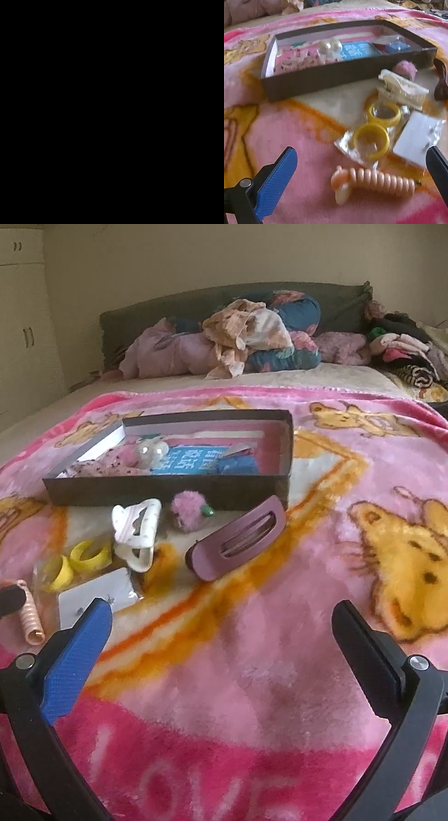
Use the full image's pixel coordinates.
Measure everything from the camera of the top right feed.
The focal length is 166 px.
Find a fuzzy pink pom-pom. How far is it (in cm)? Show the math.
Pixel: (405, 69)
Endpoints: (396, 64), (416, 74)
Span in pixels = sqrt((416 - 396)^2 + (74 - 64)^2) = 22 px
Real span ≈ 3.3 cm
Distance from the camera = focal length * real span / span in pixels = 166 * 3.3 / 22 = 24.9 cm
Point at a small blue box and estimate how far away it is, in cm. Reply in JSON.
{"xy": [395, 47], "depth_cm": 29.1}
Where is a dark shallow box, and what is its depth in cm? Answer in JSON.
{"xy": [334, 78], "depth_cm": 23.1}
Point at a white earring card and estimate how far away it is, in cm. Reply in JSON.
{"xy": [417, 140], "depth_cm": 16.1}
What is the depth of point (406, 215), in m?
0.113
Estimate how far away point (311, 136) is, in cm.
17.1
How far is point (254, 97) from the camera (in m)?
0.225
